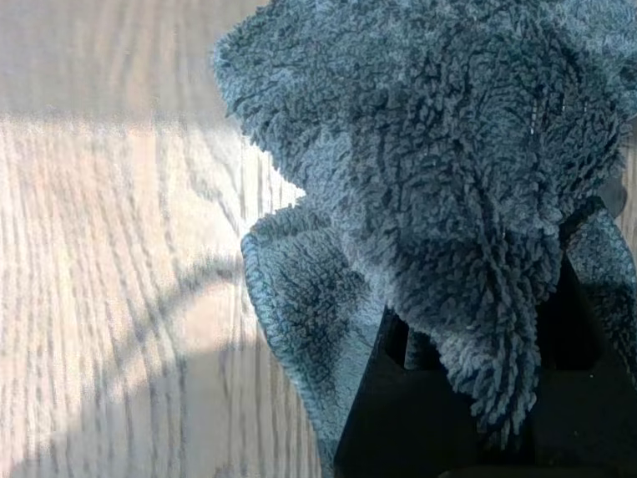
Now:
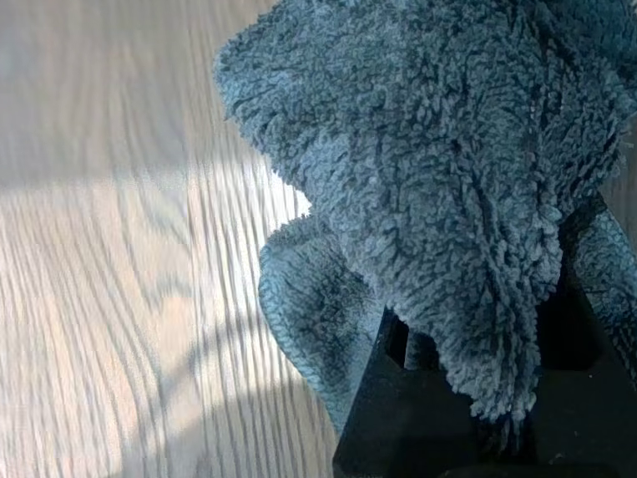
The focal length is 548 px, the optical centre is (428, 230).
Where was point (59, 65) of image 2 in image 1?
out of view
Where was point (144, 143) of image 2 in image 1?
[197, 87]
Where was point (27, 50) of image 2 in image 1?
out of view
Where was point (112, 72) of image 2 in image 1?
out of view
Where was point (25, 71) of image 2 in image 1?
out of view
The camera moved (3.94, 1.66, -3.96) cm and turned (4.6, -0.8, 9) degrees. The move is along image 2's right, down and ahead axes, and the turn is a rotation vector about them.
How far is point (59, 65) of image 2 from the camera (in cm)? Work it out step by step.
Match in image 1: out of view, so can't triangulate
Depth ≈ 25.0 cm
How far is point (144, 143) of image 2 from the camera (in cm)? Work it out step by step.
Match in image 1: (197, 87)
Lens distortion: small
Without the rotation = (197, 87) rotated by (-4.6, 0.8, -9) degrees = (194, 170)
Disparity in x = 194 − 144 = 50 px
Pixels from centre = 194 − 428 = -234 px
Depth = (focal length × move right − pixels from centre × move ahead) / disparity = (548 × 3.94 − (-234) × (-3.96)) / 50 = (2159.12 − 926.64) / 50 = 1232.48 / 50 = 24.6 cm
